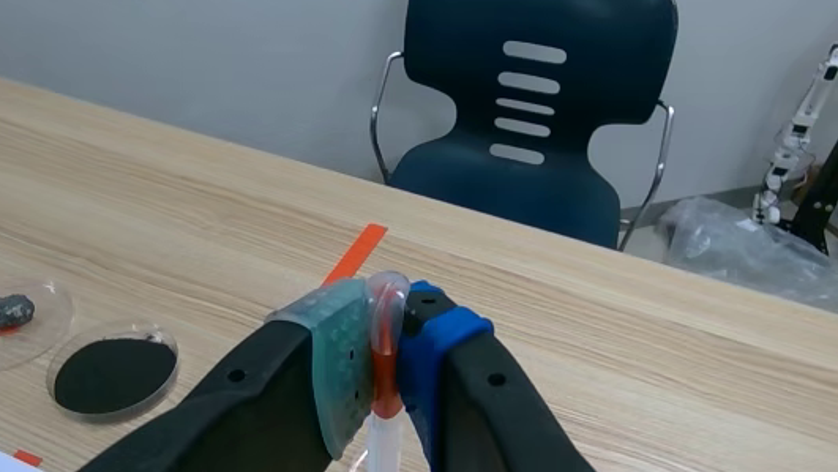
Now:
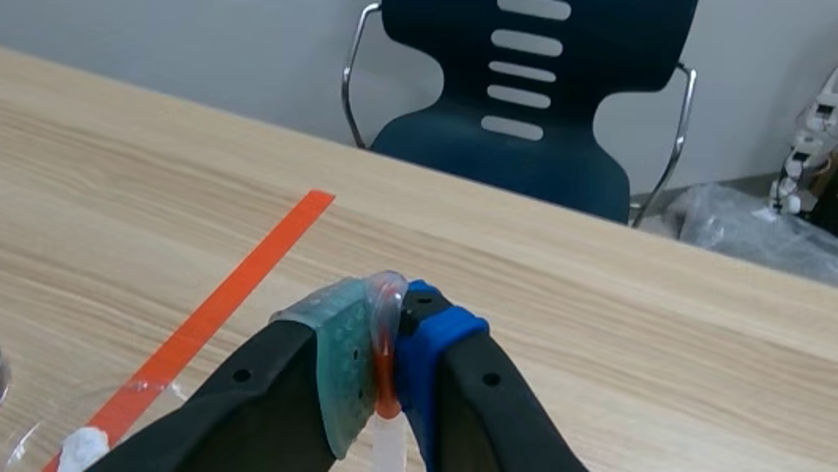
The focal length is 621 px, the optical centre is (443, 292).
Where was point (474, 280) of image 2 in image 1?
[493, 290]
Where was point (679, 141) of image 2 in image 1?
[660, 167]
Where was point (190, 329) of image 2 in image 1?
hidden
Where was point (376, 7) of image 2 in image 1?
[399, 54]
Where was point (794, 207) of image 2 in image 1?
[774, 218]
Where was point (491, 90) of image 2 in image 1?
[498, 122]
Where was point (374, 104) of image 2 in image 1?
[394, 133]
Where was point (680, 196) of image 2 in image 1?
[671, 208]
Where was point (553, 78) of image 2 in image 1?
[551, 111]
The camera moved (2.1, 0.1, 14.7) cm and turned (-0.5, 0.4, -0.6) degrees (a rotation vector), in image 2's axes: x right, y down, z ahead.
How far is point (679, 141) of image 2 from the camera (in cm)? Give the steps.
Same point in image 1: (660, 167)
Lens distortion: small
With the camera's turn undone = (660, 167) rotated by (0.5, -0.4, 0.6) degrees = (657, 164)
Disparity in y = 164 - 141 = 23 px
Pixels from centre = 164 - 292 = -128 px
Depth = (focal length · move down - pixels from centre · move ahead) / disparity = (621 · 0.1 - (-128) · 14.7) / 23 = (62.1 - (-1881.6)) / 23 = 1943.7 / 23 = 84.5 cm
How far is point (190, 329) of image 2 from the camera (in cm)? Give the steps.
Same point in image 1: hidden, so can't triangulate
Depth by eye ≈ 34.5 cm
